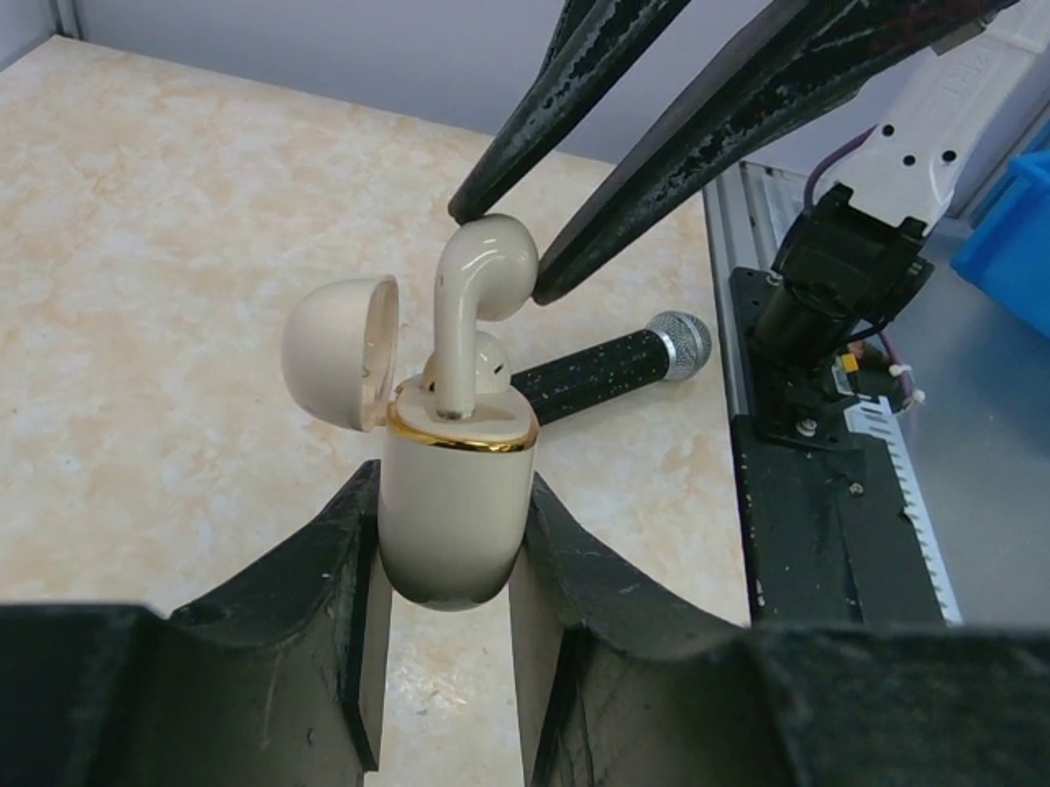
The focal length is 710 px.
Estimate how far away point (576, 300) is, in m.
0.584
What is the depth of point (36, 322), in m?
0.480
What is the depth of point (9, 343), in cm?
46.3
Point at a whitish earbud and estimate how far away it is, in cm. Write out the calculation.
Pixel: (486, 269)
Endpoints: (435, 377), (513, 220)
Size in pixels = √((513 - 435)² + (377 - 220)²) = 175 px
Real size ≈ 2.5 cm
Depth = focal length · real size / size in pixels = 710 · 2.5 / 175 = 10.1 cm
